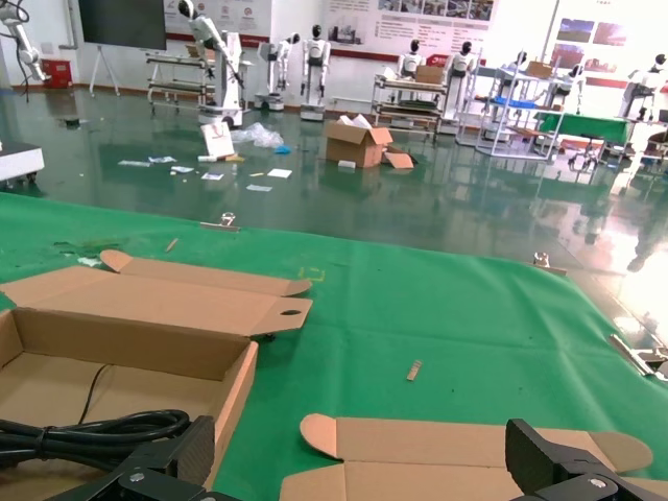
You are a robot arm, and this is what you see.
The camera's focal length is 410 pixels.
**Question:** Figure out whether point x=68, y=255 or point x=487, y=413 is nearer the camera.
**Answer:** point x=487, y=413

**Question:** Depth estimate for point x=394, y=306, please. In centimetres, please.
**Answer:** 56.6

**Question:** If you measured from the camera, how much farther would point x=127, y=82 be than point x=567, y=422 (centimetres)?
**Answer:** 551.9

**Question:** closest to cam between point x=52, y=318 and point x=642, y=126?
**Answer:** point x=52, y=318

**Question:** Taking depth into account, what's the distance between point x=52, y=318 and point x=127, y=82 (centimetres)?
**Answer:** 668.6

